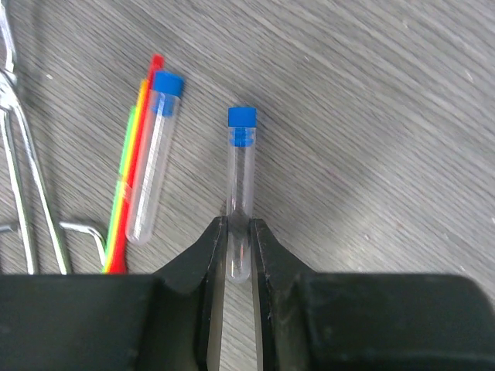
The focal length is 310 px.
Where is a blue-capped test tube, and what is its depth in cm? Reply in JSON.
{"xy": [241, 116], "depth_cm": 13.2}
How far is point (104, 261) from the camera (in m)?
0.16
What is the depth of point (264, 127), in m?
0.14
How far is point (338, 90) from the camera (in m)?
0.14
